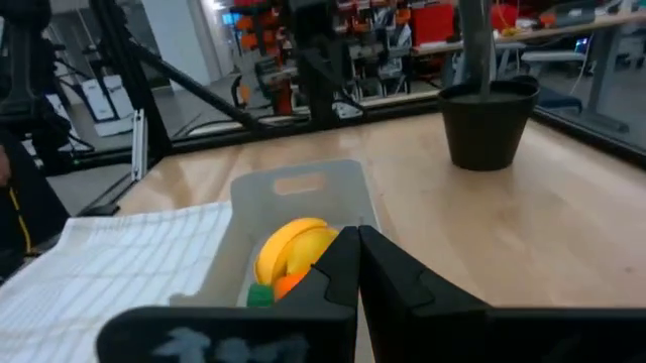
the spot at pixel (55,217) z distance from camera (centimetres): 213
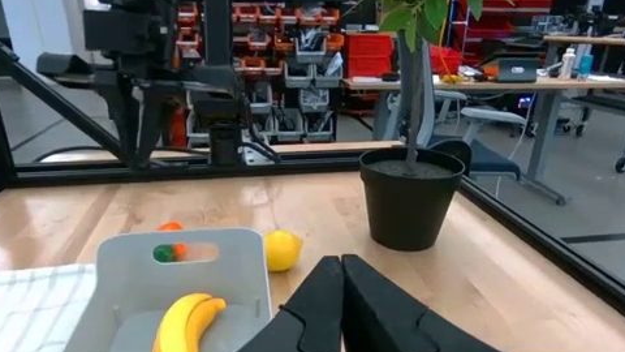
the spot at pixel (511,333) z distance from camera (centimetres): 36
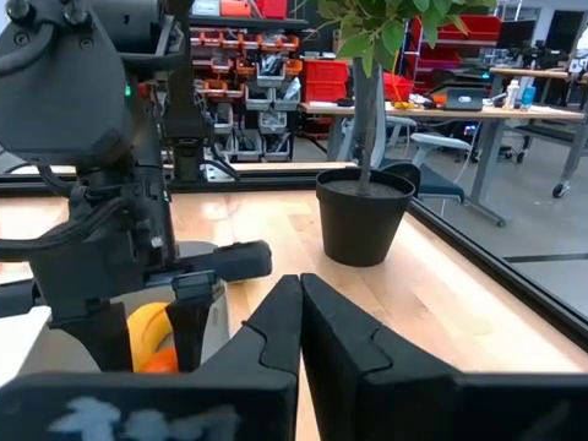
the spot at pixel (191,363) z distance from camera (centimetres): 25
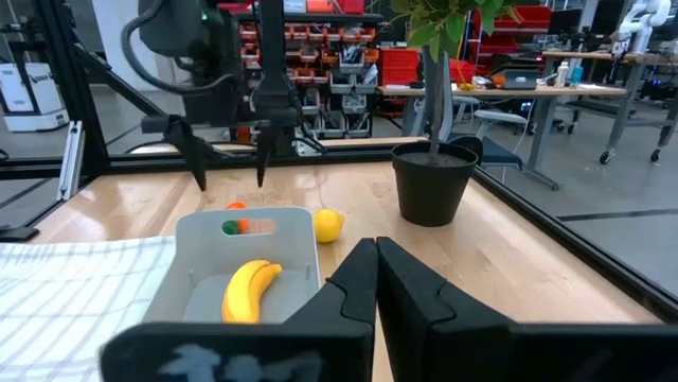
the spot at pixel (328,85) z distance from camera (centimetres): 237
